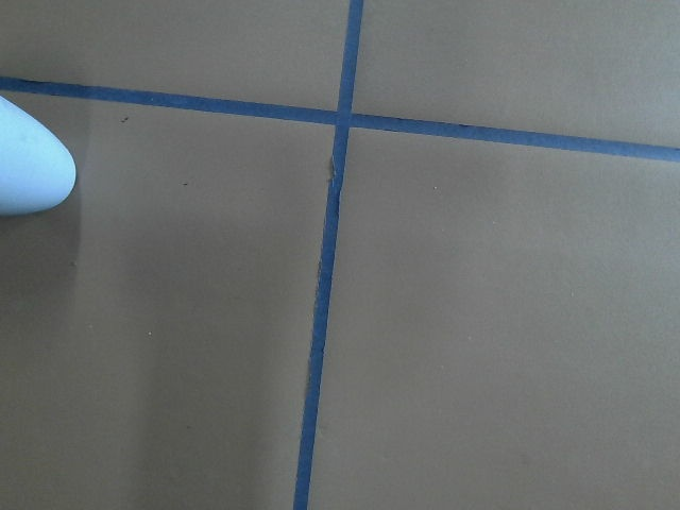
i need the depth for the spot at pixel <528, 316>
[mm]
360 mm

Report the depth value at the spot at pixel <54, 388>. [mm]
357 mm

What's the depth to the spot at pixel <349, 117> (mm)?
361 mm

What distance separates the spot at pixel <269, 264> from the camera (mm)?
359 mm

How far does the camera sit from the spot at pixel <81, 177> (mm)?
360 mm

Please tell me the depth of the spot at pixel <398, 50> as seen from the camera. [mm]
362 mm

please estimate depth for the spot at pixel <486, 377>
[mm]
359 mm

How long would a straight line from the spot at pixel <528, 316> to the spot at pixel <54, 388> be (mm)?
350 mm

